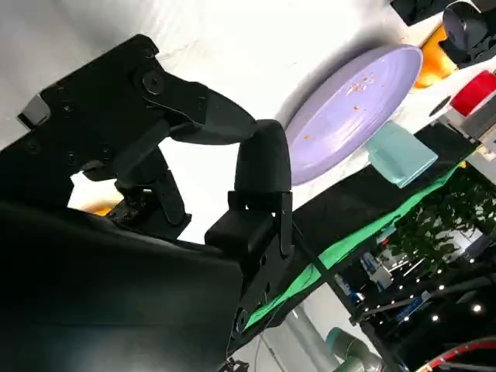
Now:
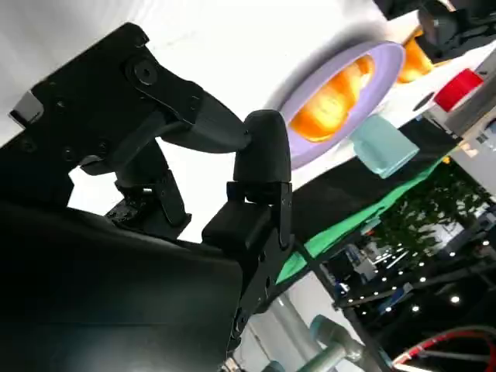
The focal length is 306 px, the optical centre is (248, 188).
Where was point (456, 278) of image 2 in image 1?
[476, 286]
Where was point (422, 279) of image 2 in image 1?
[441, 287]
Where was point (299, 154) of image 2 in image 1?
[312, 165]
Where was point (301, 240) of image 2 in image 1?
[316, 252]
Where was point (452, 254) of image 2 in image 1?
[471, 261]
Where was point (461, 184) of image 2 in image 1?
[478, 188]
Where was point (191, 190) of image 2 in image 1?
[199, 206]
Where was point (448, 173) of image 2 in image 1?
[464, 178]
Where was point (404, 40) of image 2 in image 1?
[420, 43]
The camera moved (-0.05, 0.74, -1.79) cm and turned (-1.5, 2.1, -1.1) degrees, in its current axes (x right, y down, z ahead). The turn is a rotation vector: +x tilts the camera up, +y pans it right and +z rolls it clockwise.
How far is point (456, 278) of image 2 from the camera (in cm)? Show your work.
Same point in image 1: (476, 286)
Lens distortion: small
With the camera's turn undone = (476, 286) rotated by (1.5, -2.1, 1.1) degrees = (456, 279)
Disparity in y = 279 - 278 = 1 px, too small to triangulate
Depth by eye: about 483.0 cm
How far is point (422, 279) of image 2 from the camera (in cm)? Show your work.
Same point in image 1: (441, 287)
Lens distortion: small
With the camera's turn undone = (441, 287) rotated by (1.5, -2.1, 1.1) degrees = (422, 280)
Disparity in y = 280 - 279 = 1 px, too small to triangulate
Depth by eye: about 514.8 cm
